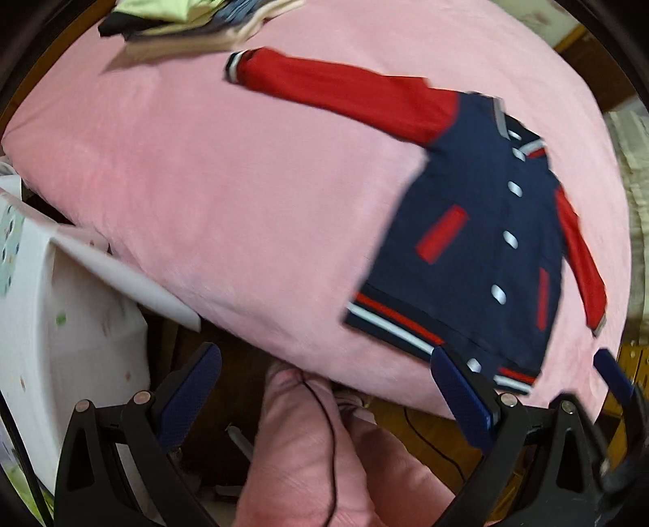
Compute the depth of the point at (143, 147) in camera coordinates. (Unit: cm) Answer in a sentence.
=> The estimated depth of the point at (143, 147) from the camera is 22.2 centimeters.
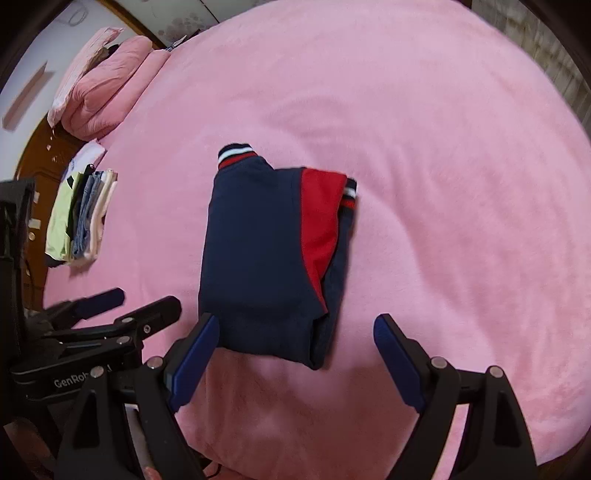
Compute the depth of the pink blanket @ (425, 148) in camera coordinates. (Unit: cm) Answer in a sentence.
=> The estimated depth of the pink blanket @ (425, 148) from the camera is 19.9 centimeters.
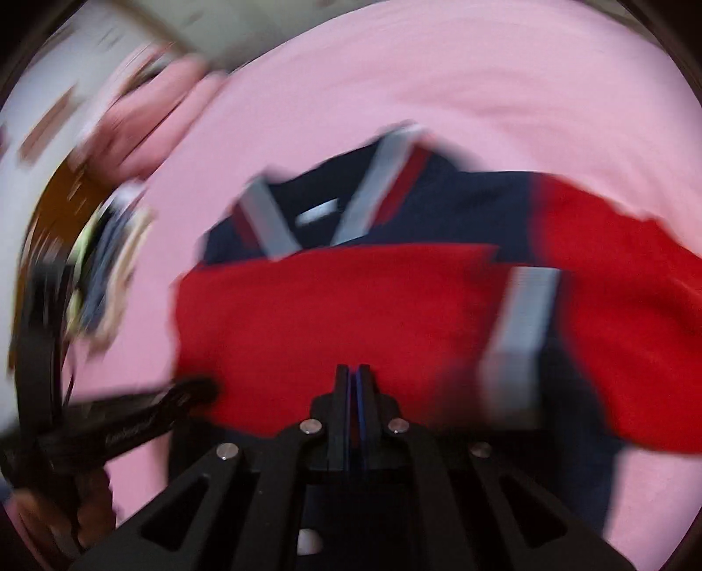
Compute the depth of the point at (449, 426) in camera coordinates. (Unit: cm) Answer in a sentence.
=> The estimated depth of the point at (449, 426) from the camera is 9.4 centimeters.
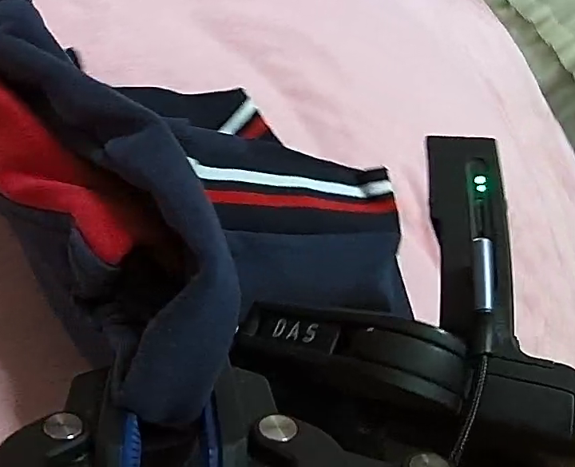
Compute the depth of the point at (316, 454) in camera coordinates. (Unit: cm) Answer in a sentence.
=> The estimated depth of the point at (316, 454) from the camera is 7.5 centimeters.
